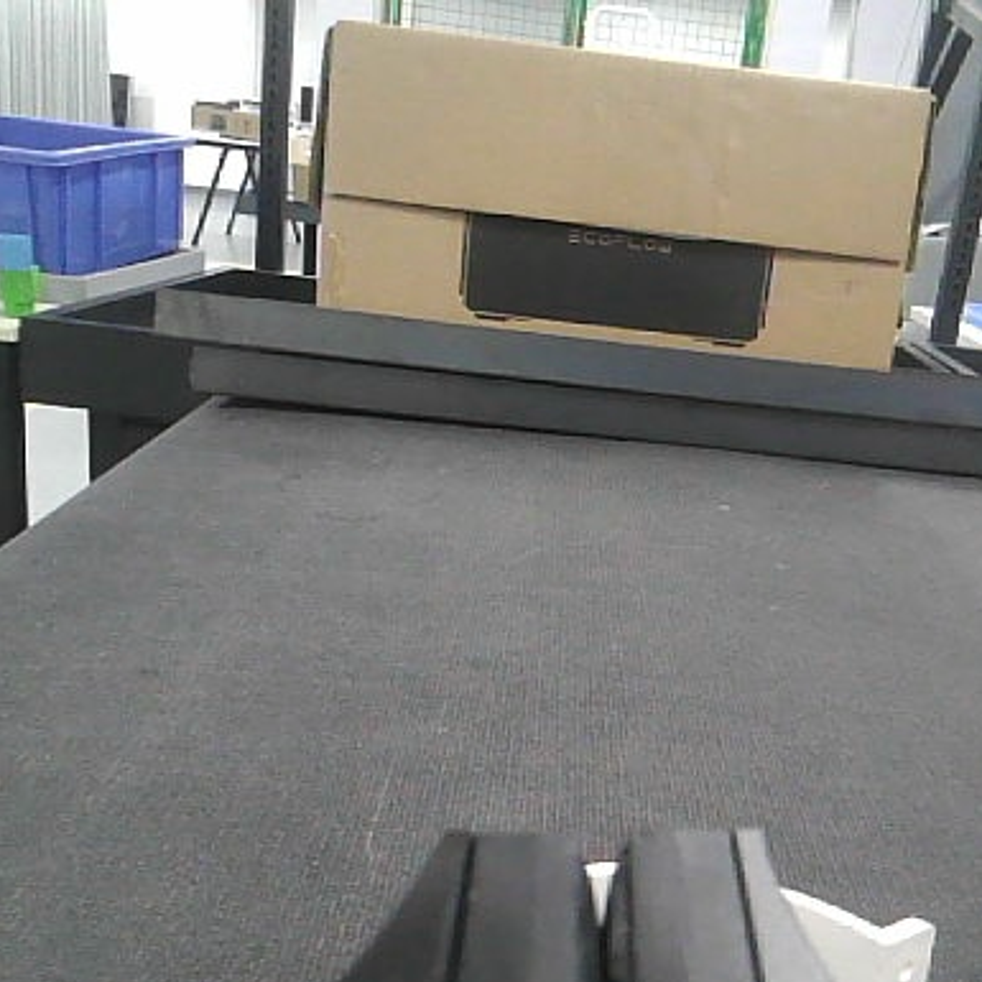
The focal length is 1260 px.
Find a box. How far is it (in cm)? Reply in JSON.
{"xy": [519, 184], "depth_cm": 95.2}
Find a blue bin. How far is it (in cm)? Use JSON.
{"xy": [93, 190], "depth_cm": 152.9}
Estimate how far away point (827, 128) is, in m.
0.950
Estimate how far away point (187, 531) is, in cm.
69.5
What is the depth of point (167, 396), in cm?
130.3
